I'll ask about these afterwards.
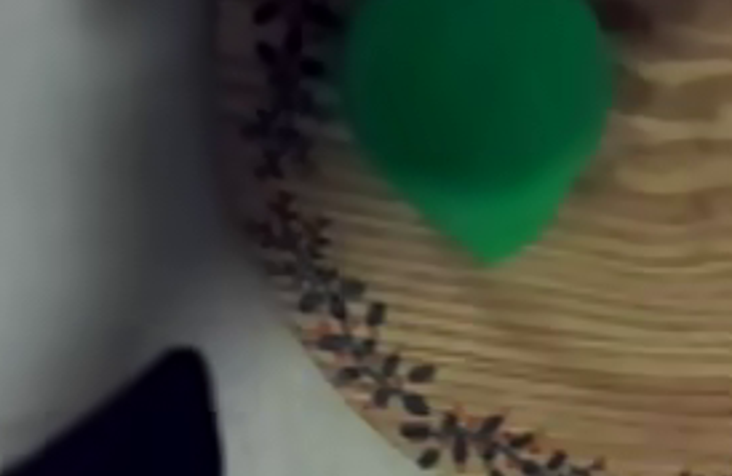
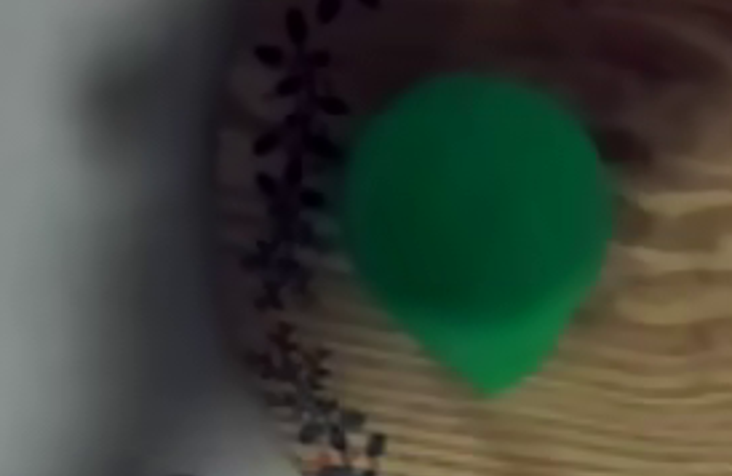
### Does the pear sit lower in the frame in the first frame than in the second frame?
No

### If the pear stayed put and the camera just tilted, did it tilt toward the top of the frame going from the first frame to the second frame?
Yes

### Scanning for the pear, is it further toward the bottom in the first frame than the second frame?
No

